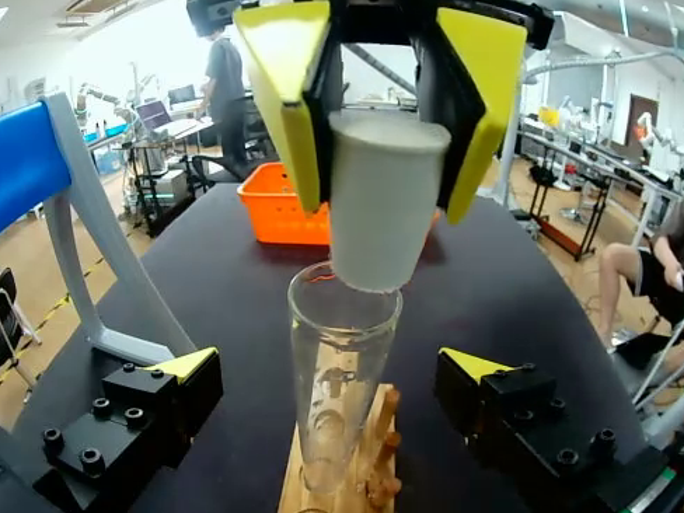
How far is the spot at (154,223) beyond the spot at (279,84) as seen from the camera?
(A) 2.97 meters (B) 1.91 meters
B
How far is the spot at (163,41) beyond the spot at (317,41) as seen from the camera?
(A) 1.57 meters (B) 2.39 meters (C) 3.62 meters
C
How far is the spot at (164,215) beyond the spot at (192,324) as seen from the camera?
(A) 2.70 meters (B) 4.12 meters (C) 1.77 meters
C
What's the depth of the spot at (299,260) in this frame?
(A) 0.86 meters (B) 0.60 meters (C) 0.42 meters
C
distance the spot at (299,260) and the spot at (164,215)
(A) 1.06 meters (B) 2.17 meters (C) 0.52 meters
B
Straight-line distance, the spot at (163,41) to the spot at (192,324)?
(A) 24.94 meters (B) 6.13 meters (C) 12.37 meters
B
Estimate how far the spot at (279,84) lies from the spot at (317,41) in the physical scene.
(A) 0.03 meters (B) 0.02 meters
B
